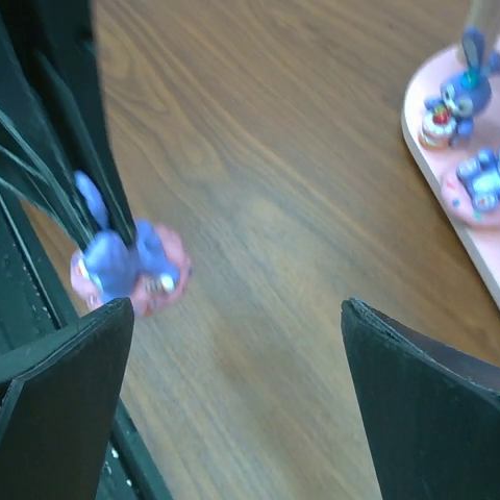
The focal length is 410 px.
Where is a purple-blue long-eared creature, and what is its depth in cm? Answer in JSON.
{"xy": [116, 266], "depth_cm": 16.0}
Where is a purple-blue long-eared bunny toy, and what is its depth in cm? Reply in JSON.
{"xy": [465, 96], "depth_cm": 30.1}
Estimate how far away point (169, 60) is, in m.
0.480
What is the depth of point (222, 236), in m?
0.370
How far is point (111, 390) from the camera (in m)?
0.124
